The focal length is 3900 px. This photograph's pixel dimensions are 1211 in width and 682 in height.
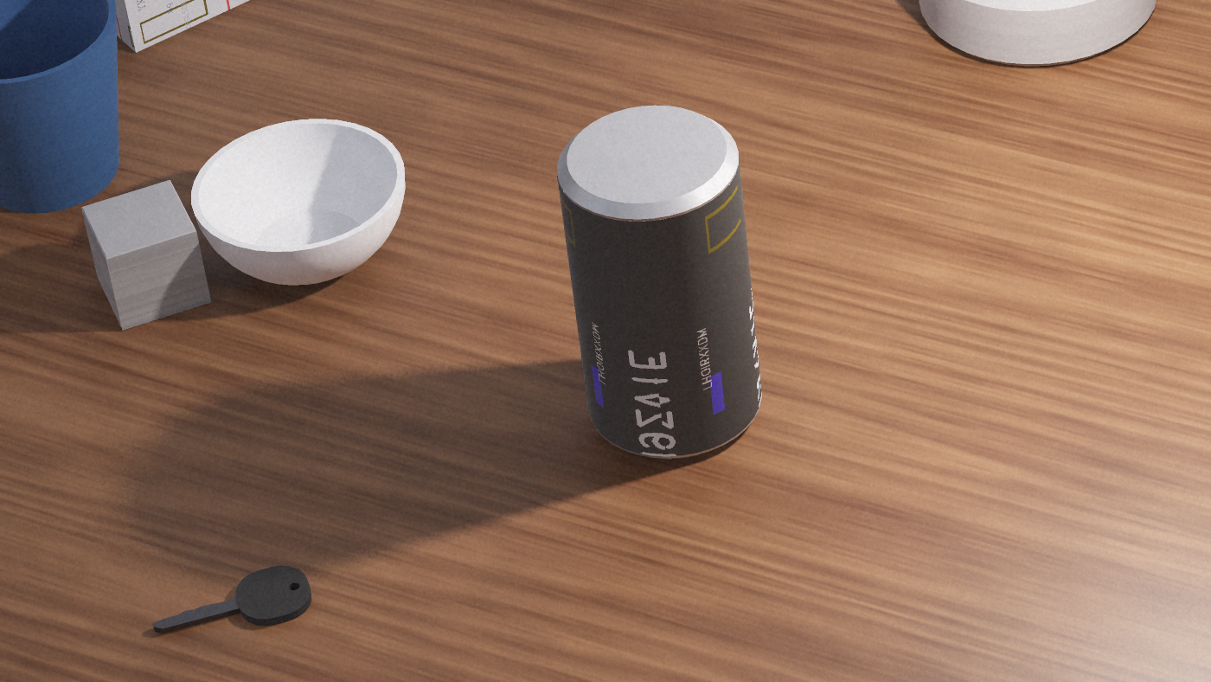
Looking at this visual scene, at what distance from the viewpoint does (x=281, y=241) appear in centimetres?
158.3

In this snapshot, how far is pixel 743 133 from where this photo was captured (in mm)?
1614

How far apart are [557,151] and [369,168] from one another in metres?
0.08

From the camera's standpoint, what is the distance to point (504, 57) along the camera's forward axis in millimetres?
1672

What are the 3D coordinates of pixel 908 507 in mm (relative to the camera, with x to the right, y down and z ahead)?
(111, 61, 1431)

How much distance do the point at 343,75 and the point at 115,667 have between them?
359 mm

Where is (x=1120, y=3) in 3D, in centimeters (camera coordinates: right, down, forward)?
(21.3, -14.0, 161.8)

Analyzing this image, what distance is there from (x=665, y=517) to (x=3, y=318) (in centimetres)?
30.3

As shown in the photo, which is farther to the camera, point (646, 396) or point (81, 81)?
point (81, 81)

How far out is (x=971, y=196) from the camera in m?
1.57

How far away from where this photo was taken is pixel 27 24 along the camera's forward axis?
5.365 ft

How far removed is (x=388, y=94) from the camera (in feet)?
5.45

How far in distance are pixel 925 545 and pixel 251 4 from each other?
0.47m

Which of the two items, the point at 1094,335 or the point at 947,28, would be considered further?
the point at 947,28

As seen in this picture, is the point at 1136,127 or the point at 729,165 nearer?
the point at 729,165

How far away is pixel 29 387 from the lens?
153.4 cm

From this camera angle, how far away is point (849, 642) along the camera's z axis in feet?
4.53
